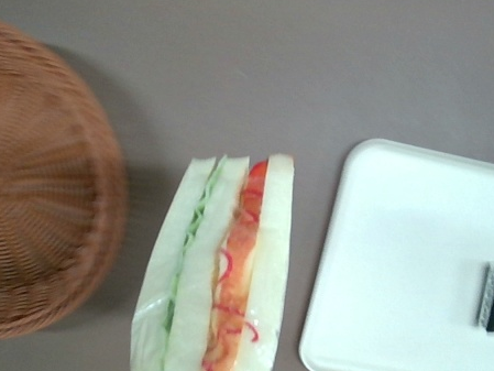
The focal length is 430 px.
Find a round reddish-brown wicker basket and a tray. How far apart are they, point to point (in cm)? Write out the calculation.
Round reddish-brown wicker basket: at (14, 175), depth ≈ 42.1 cm
Tray: at (423, 217), depth ≈ 45.9 cm
Gap across the image ≈ 42.1 cm
Depth gap = 45.9 - 42.1 = 3.8 cm
Distance = sqrt(gap across the image^2 + depth gap^2) = sqrt(42.1^2 + 3.8^2) = 42.3 cm
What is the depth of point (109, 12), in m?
0.410
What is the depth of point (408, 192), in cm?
45.3
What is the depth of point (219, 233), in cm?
15.4
